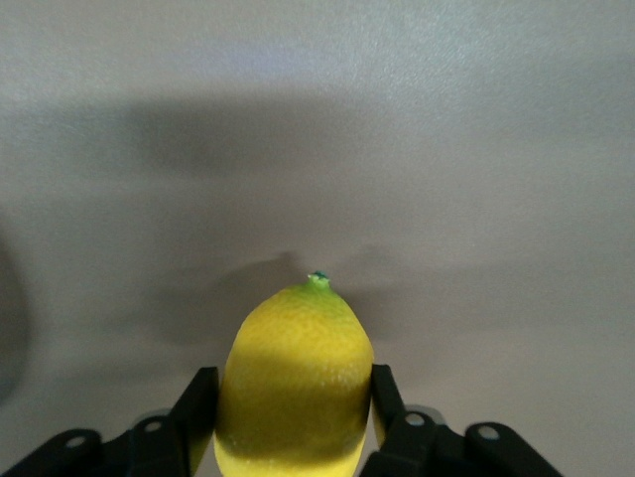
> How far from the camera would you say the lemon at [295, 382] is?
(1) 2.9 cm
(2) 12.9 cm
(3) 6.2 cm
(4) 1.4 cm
2
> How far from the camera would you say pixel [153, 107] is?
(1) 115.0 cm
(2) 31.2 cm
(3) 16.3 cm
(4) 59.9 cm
3
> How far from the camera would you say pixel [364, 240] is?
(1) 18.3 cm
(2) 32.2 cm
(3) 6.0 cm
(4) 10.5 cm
1
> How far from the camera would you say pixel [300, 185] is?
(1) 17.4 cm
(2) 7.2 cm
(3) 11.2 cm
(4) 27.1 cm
1
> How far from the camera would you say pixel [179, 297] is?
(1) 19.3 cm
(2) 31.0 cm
1
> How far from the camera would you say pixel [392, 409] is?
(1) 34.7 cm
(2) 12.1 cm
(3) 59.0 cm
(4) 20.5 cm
2
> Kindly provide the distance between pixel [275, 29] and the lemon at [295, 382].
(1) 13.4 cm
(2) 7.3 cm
1
